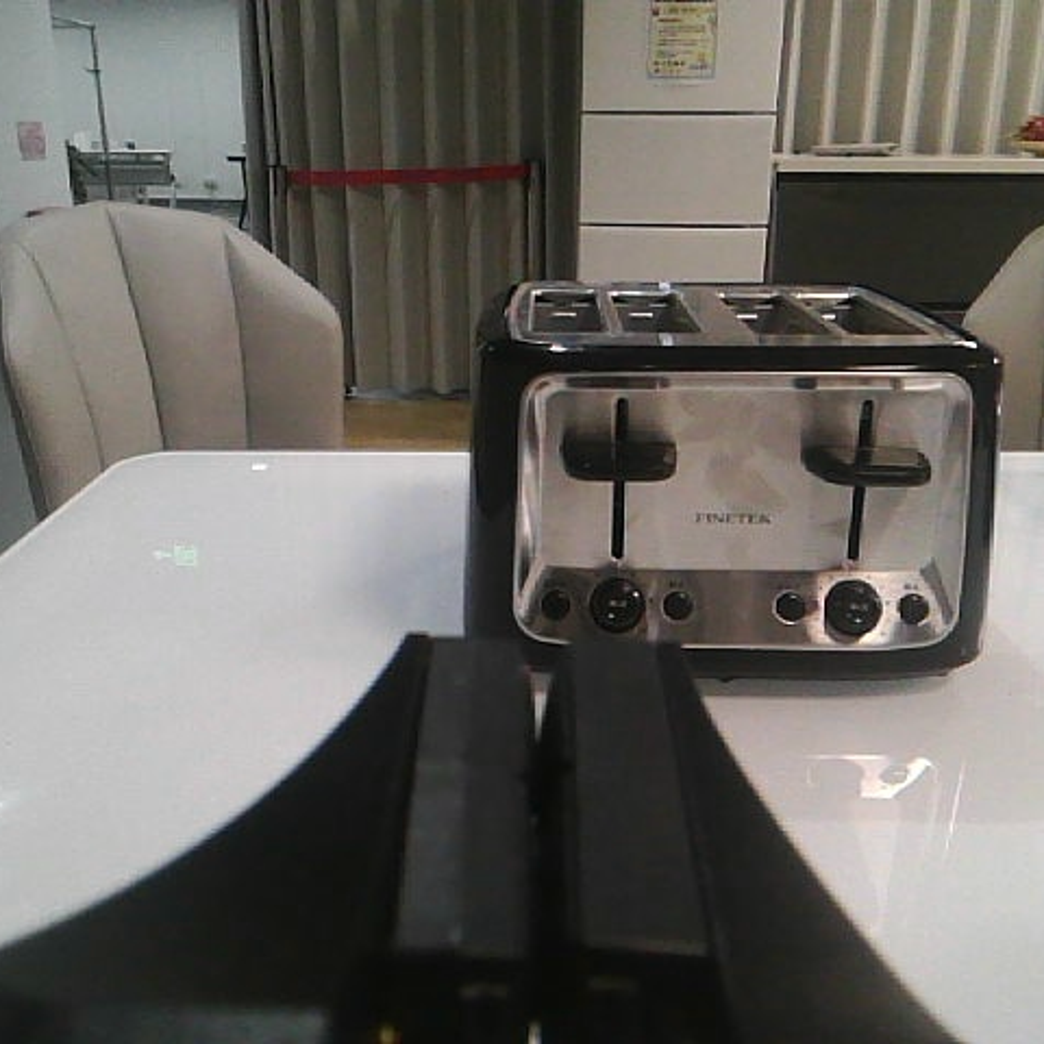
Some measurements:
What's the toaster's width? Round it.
Close to 25 cm.

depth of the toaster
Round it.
Its depth is about 51 cm.

